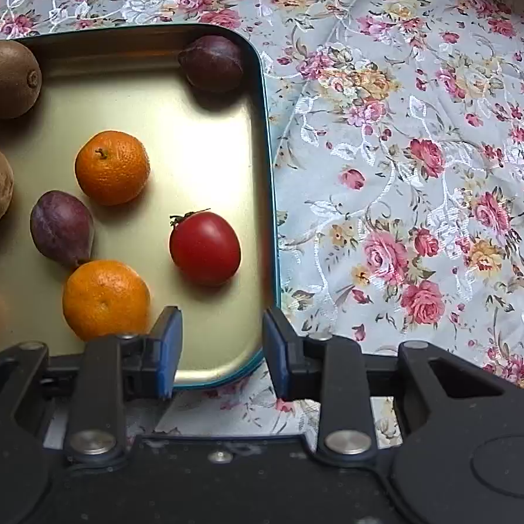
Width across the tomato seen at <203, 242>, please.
around 0.036 meters
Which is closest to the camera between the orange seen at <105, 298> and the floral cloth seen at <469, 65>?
the orange
